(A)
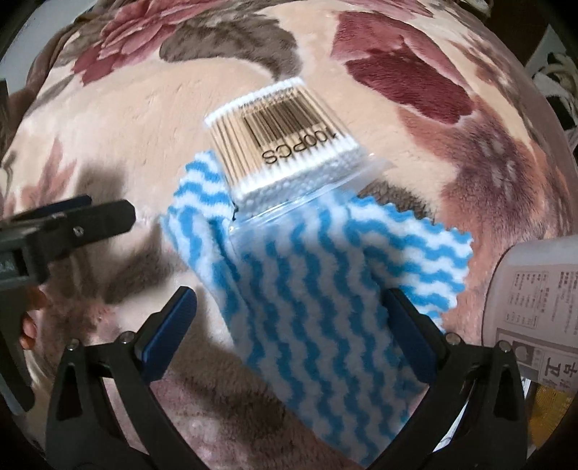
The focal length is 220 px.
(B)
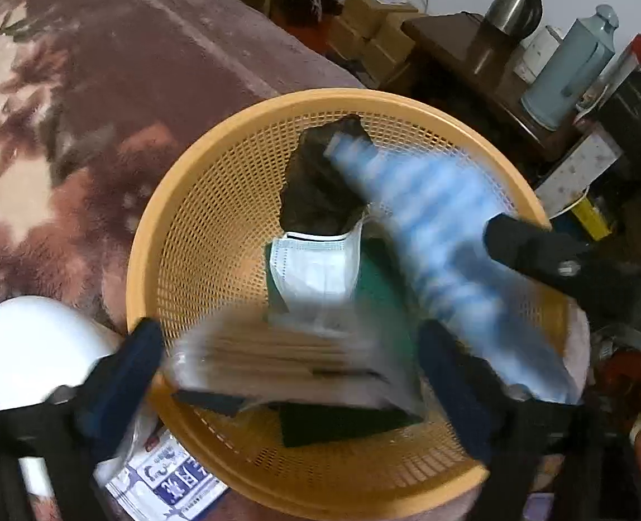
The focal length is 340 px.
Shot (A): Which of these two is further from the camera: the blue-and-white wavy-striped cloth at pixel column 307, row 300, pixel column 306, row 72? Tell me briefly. Pixel column 306, row 72, by depth.
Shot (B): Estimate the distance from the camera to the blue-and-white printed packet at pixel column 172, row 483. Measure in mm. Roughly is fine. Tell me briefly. 198 mm, roughly.
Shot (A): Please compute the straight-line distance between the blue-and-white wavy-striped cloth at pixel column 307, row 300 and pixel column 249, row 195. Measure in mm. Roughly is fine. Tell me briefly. Estimated: 55 mm.
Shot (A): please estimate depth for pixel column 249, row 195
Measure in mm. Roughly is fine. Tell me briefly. I'd say 99 mm.
